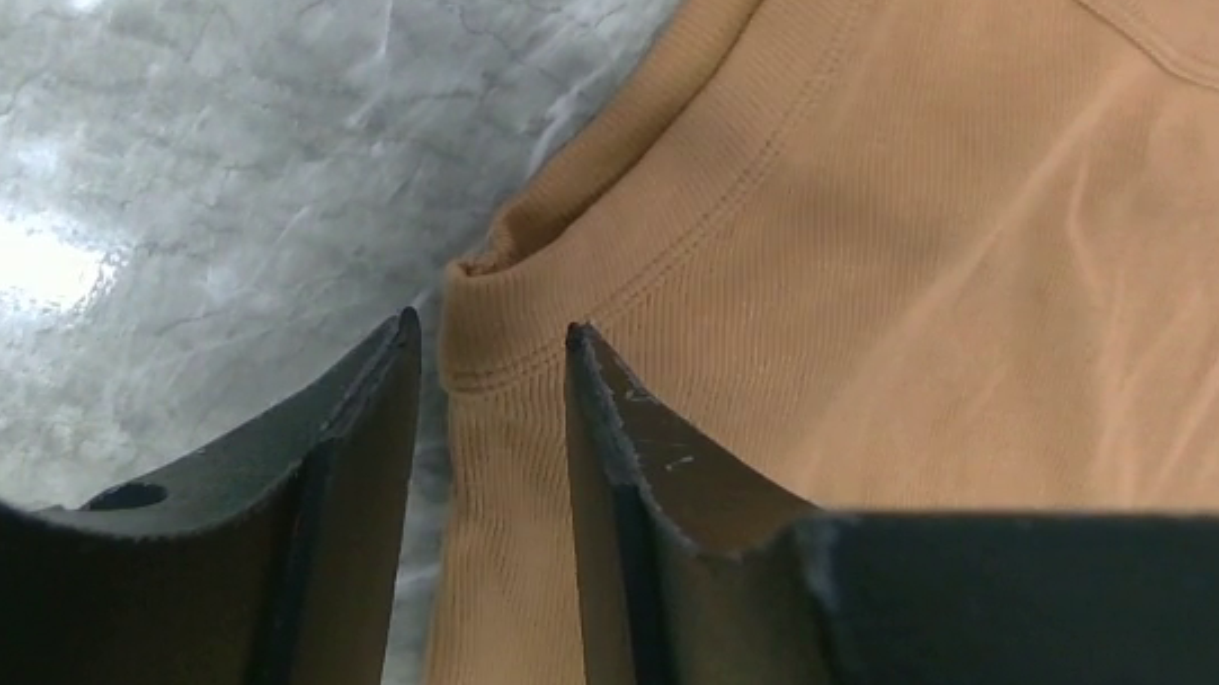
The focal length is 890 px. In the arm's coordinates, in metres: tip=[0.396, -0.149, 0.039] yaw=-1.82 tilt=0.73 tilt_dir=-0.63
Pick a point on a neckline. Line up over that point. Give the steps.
Neckline: pixel (1172, 3)
Going straight down, the gripper lands at: (463, 307)
Offset right in the image ≈ 0.170 m
Offset up in the image ≈ 0.061 m
Image right, in the arm's axes = (cos(yaw), sin(yaw)) = (cos(-1.82), sin(-1.82)) = (-0.247, -0.969)
Image up, in the arm's axes = (-sin(yaw), cos(yaw)) = (0.969, -0.247)
Move = offset right * image right + offset up * image up = 0.170 * (-0.247, -0.969) + 0.061 * (0.969, -0.247) = (0.017, -0.180) m
Target = tip + move = (0.396, -0.149) + (0.017, -0.180) = (0.413, -0.329) m
Distance to move = sqrt(0.017^2 + (-0.180)^2) = 0.181 m
Lined up before the move (within 0.02 m)? 0.181 >= 0.02, so no
